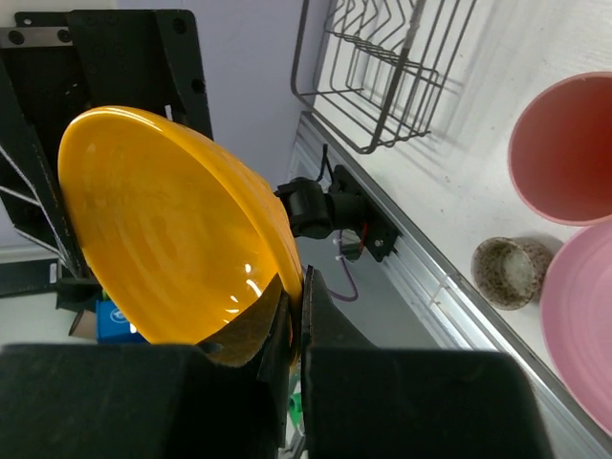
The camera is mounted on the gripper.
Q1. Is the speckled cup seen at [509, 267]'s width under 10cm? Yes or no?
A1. yes

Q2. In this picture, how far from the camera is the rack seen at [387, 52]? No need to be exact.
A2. 55cm

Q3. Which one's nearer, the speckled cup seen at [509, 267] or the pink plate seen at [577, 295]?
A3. the pink plate

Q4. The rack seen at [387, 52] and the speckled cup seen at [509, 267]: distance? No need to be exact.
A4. 35cm

